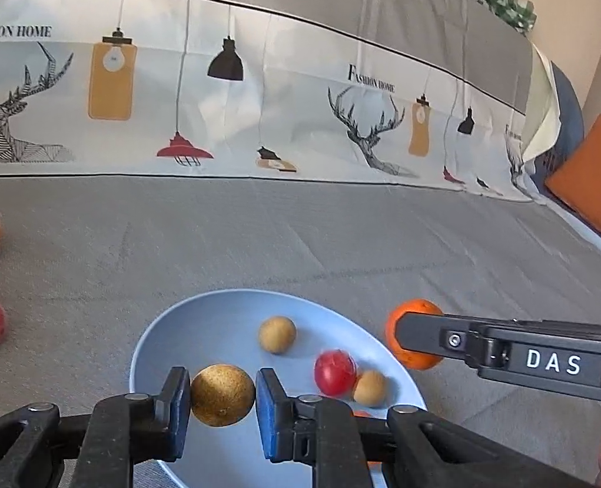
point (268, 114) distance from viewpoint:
68cm.
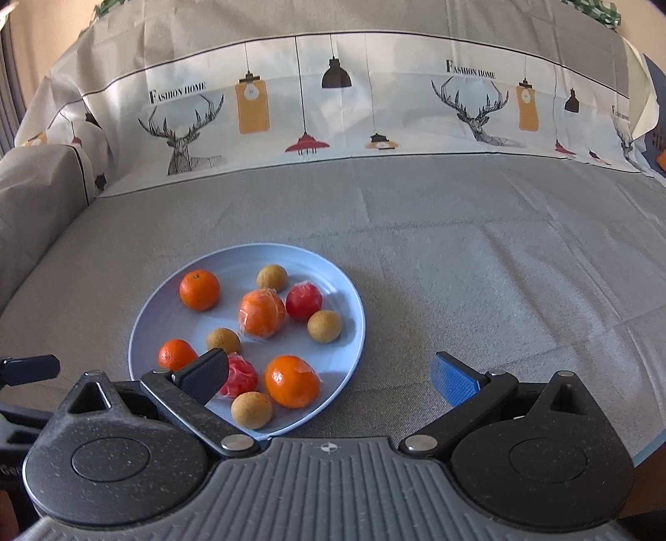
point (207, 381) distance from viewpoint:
11cm.
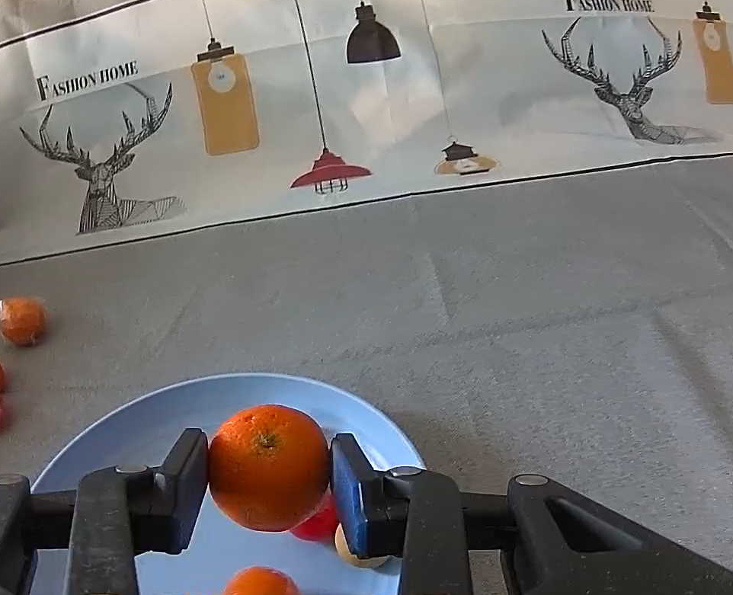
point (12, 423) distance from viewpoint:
33cm.
